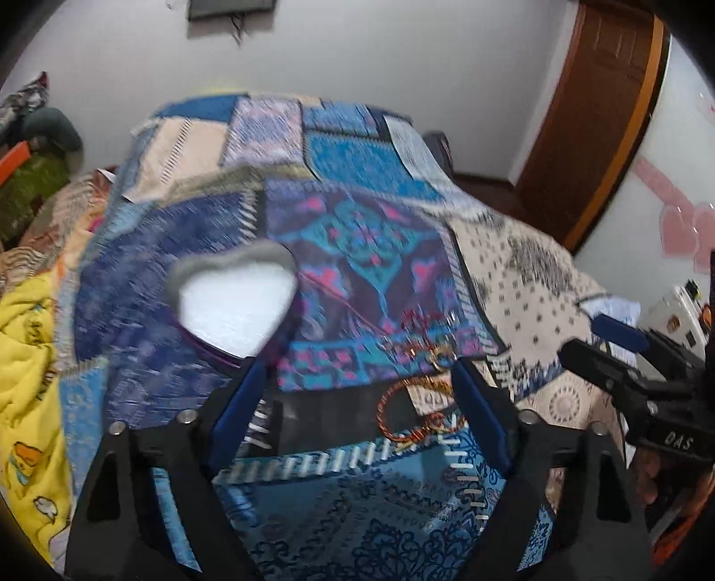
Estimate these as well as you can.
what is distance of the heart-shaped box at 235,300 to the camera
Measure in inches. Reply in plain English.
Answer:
6.8 inches, roughly.
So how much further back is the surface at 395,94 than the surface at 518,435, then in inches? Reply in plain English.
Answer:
Around 45.6 inches, I think.
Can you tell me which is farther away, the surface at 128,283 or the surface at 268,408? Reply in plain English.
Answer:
The surface at 128,283 is the more distant one.
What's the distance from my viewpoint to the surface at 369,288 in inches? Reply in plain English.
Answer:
Maybe 9.2 inches.
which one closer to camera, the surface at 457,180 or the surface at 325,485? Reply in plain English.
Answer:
That would be the surface at 325,485.
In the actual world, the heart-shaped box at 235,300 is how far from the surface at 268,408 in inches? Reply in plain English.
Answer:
Roughly 3.0 inches in a straight line.
